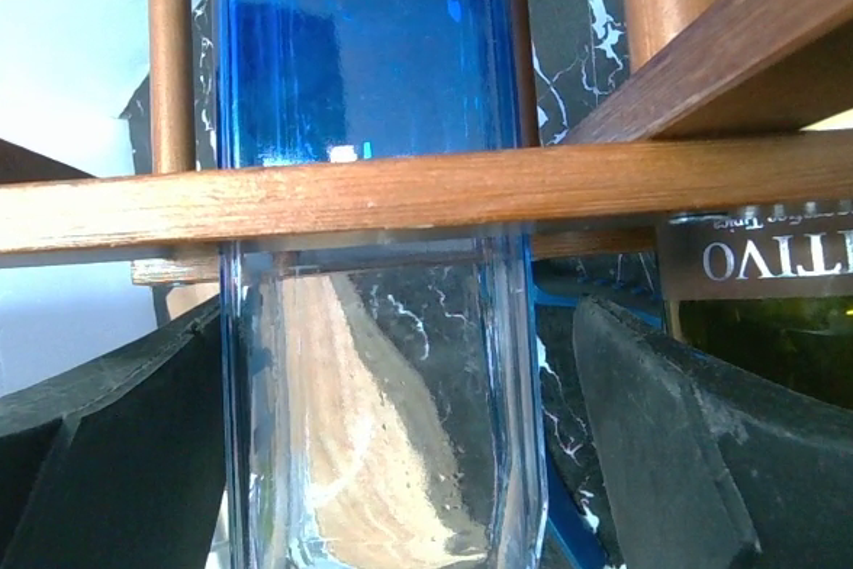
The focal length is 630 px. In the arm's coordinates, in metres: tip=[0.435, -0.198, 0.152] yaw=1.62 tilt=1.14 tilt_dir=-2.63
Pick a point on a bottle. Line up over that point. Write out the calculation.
Bottle: pixel (386, 420)
Where the gripper would land: (647, 295)
Gap right in the picture ≈ 0.022 m, ignoring height (the point only appears left of the landing spot because of the viewpoint)
Gap up in the picture ≈ -0.018 m
Picture right, in the arm's axes = (cos(yaw), sin(yaw)) = (cos(1.62), sin(1.62)) = (-0.049, 0.999)
Picture up, in the arm's axes = (-sin(yaw), cos(yaw)) = (-0.999, -0.049)
Move = gap right × picture right + gap up × picture up = 0.022 × (-0.049, 0.999) + (-0.018) × (-0.999, -0.049) = (0.017, 0.023) m
Goal = tip + move = (0.435, -0.198) + (0.017, 0.023) = (0.452, -0.175) m
Length of the move = √(0.017² + 0.023²) = 0.029 m
Lined up before moving (within 0.02 m)? 0.029 ≥ 0.02, so no
